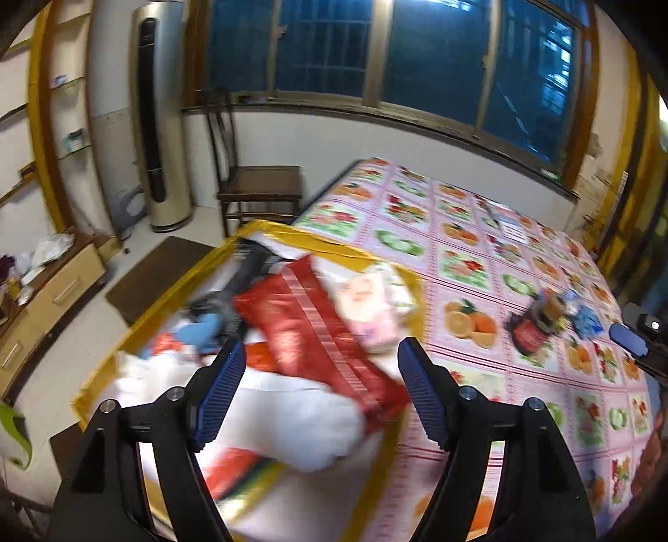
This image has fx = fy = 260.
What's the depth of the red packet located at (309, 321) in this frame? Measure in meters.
The red packet located at (309, 321) sits about 0.199 m away.

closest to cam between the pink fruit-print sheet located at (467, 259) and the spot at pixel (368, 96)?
The pink fruit-print sheet located at (467, 259), it seems.

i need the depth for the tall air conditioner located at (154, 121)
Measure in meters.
It's about 1.166 m away.

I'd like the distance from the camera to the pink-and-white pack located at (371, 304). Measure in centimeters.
Looks like 23.7 cm.

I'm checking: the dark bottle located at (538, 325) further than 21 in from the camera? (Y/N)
N.

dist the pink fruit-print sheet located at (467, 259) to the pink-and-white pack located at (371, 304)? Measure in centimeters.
I'd say 28.5 cm.

